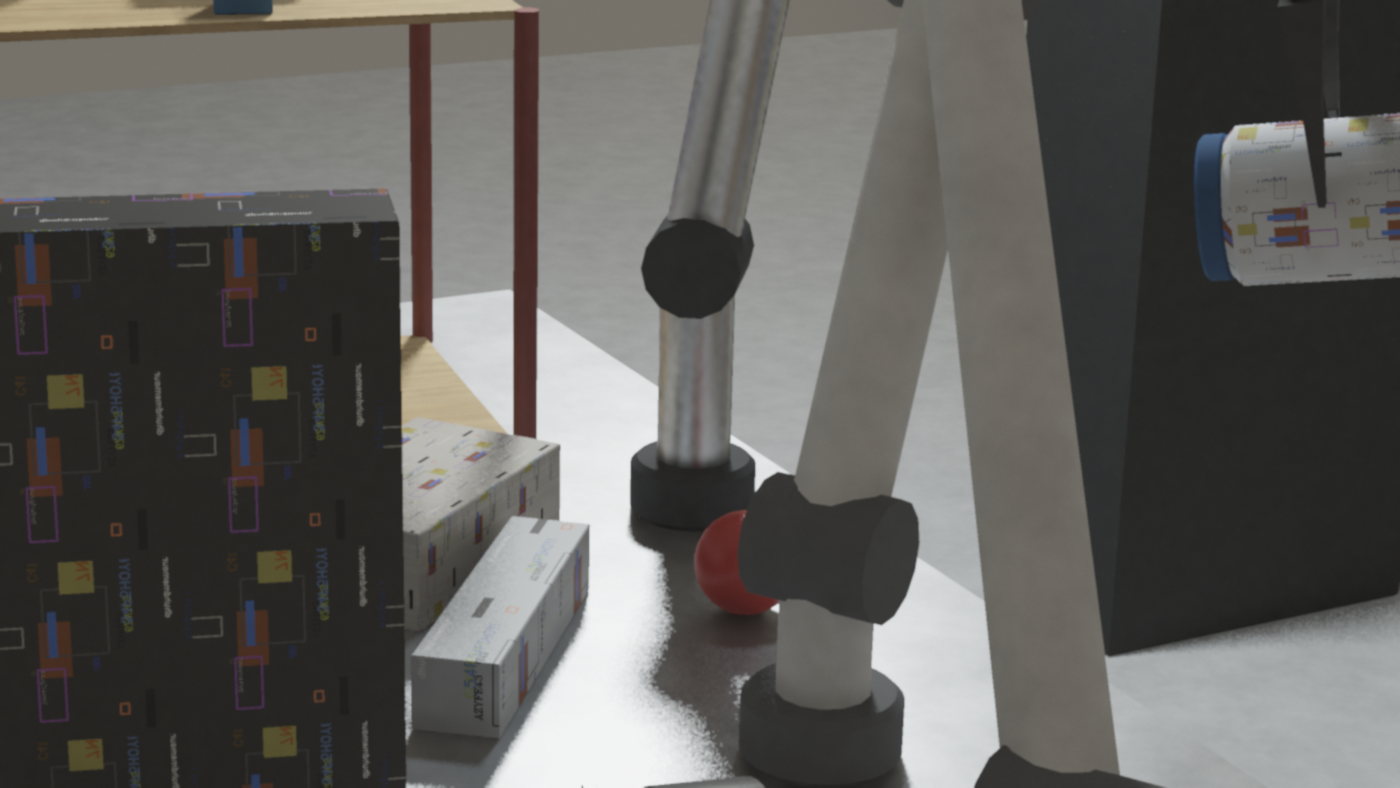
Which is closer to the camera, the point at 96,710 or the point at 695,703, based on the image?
the point at 96,710

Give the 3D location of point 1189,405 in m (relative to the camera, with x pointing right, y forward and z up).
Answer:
(0.602, 3.264, -0.014)

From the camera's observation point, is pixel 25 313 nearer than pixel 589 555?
Yes

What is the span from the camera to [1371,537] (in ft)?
11.422

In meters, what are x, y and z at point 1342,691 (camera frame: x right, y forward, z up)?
(0.787, 3.251, -0.364)

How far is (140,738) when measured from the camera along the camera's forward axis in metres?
1.165

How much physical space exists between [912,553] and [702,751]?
14.3 centimetres

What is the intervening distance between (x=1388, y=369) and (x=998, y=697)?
247.3 centimetres

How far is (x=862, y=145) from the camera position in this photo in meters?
5.896

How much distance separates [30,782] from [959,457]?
2.926m

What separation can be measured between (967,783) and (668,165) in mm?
4469

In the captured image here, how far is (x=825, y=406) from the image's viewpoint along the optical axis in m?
1.242

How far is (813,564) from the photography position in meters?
1.226

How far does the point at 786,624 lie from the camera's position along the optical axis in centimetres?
125.4

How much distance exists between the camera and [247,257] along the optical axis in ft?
3.626

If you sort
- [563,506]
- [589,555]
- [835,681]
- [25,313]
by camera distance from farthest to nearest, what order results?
[563,506], [589,555], [835,681], [25,313]

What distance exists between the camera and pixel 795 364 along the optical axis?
4410 mm
